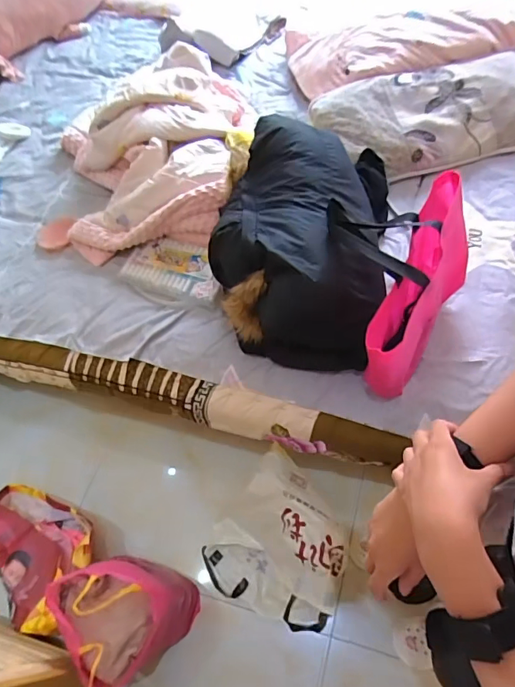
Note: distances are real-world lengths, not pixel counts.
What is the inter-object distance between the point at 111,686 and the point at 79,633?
0.117 metres

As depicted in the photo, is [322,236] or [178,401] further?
[178,401]

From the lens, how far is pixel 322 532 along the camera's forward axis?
3.312 feet

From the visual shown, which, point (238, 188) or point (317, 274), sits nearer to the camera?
point (317, 274)

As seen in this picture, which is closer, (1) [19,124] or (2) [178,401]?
(2) [178,401]

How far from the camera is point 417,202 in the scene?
3.861ft

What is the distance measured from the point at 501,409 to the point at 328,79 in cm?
125.2

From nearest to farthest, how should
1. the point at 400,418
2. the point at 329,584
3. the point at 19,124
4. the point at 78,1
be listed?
1. the point at 400,418
2. the point at 329,584
3. the point at 19,124
4. the point at 78,1

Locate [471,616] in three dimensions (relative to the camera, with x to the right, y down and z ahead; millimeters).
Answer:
(138, 175, 279)

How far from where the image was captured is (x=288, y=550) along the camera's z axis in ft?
3.649

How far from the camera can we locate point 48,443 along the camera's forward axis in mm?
1514

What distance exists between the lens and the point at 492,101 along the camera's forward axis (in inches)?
45.40

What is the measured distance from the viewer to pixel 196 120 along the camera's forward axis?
1184 millimetres

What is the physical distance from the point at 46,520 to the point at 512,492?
124.1 cm

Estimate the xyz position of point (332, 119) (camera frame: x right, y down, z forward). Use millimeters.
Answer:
(214, -621, 1250)

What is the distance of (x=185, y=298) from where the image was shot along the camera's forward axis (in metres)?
1.094

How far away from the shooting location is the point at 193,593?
1.167 meters

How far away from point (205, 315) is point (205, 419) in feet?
0.776

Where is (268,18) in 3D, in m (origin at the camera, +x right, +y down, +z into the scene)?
(0.046, -1.146, 1.605)

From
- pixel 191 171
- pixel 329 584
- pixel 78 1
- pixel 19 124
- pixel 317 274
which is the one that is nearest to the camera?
pixel 317 274

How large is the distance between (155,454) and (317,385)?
706 mm

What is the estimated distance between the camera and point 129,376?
1047mm

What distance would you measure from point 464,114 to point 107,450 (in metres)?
1.433
